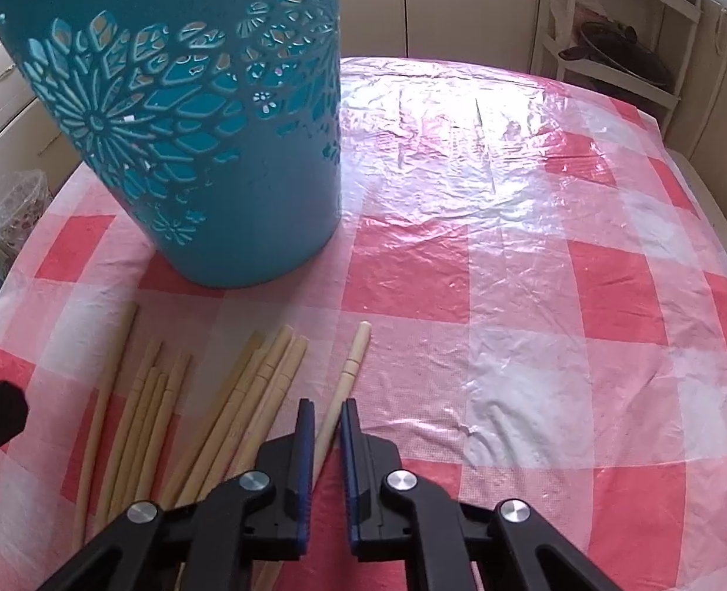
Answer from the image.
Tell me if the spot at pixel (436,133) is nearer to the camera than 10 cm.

no

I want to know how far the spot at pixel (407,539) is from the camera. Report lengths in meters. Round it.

That's 0.06 m.

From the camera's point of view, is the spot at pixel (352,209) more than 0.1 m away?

yes

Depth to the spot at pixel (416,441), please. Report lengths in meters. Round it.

Depth: 0.12 m.

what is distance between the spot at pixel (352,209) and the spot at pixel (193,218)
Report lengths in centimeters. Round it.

9 cm or so.

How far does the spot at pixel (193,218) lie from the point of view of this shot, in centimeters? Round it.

The spot at pixel (193,218) sits about 12 cm away.

